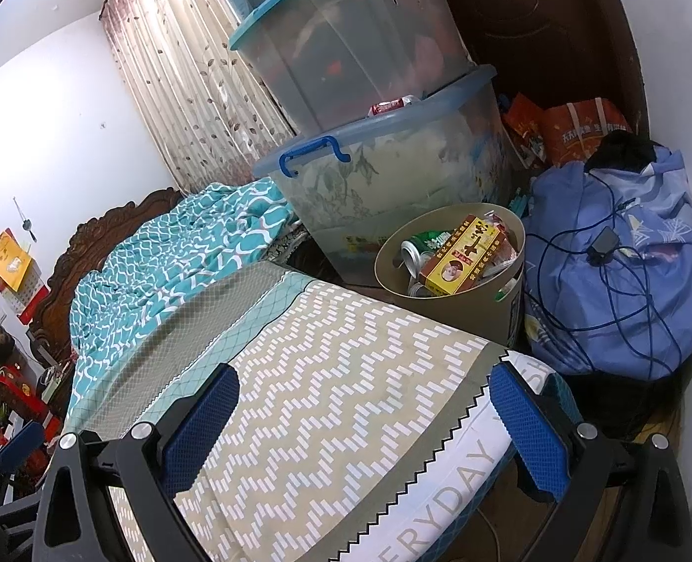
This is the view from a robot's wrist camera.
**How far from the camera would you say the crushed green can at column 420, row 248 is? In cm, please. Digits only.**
43.1

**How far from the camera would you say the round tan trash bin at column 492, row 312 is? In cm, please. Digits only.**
34.6

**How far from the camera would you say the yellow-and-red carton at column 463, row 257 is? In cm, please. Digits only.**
35.8

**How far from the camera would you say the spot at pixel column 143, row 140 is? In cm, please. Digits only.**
202.9

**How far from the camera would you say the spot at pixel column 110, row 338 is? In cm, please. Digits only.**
97.5

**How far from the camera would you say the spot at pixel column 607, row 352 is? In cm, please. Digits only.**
35.3

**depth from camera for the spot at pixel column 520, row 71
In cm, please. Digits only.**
81.3

